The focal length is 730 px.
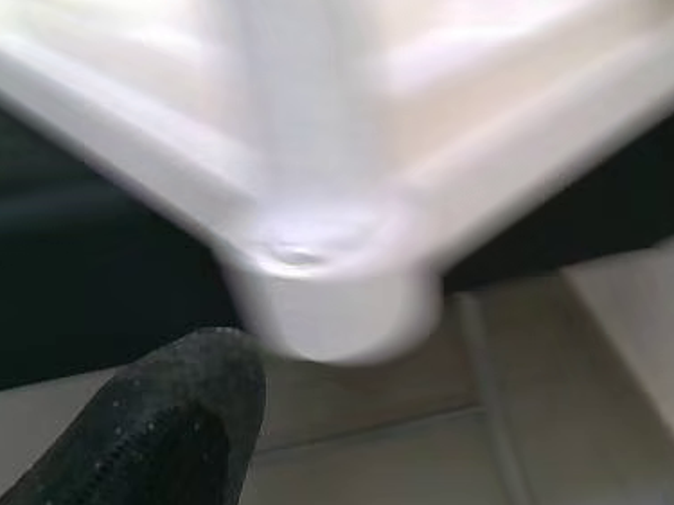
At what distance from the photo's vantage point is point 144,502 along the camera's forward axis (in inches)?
2.78

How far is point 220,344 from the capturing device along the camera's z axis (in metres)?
0.092

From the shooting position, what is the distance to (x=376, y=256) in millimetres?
234

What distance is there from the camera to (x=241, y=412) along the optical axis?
8.9cm

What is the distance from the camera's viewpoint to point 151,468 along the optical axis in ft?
0.237

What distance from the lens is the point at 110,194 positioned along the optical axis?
34.6 cm

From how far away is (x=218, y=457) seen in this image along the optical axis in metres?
0.082
